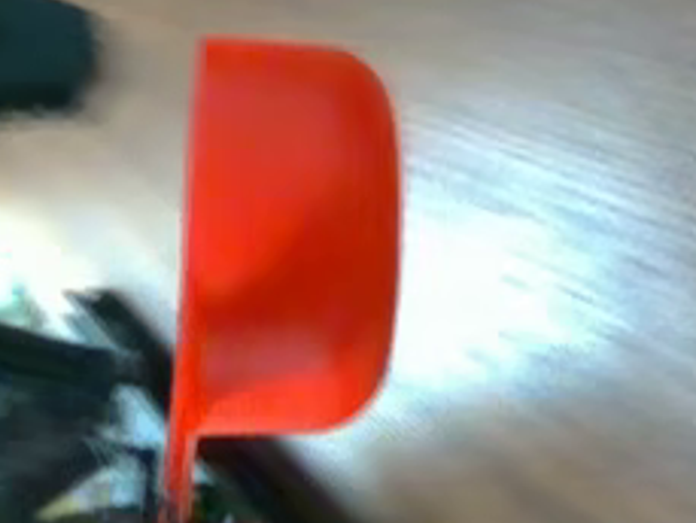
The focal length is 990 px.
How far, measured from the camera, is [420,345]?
30.7cm

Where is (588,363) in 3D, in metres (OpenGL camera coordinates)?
(0.058, -0.025, -0.256)

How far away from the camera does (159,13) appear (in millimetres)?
450

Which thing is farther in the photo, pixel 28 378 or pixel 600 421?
pixel 600 421

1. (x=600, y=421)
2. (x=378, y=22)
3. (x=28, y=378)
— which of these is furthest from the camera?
(x=378, y=22)

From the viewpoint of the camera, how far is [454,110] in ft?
0.949

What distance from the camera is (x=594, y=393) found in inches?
10.02

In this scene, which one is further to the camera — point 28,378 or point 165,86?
point 165,86

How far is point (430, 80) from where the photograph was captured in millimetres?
297

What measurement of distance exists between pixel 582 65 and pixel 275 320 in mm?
162

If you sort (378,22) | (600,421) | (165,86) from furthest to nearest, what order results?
1. (165,86)
2. (378,22)
3. (600,421)

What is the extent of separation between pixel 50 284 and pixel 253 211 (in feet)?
1.712

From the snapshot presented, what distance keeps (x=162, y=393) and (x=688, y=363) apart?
253 millimetres

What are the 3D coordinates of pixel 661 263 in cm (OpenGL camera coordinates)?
(6.9, 0.0, -23.6)

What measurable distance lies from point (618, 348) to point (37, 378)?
137 mm

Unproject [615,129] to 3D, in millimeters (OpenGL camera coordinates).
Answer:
(62, 32, -244)

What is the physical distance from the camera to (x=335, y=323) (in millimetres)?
116

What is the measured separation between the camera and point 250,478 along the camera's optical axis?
380mm

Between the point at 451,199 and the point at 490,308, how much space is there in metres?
0.034

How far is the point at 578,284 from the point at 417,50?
9.0 centimetres

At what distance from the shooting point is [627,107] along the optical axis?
0.792 ft

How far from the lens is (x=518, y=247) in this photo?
0.894 feet
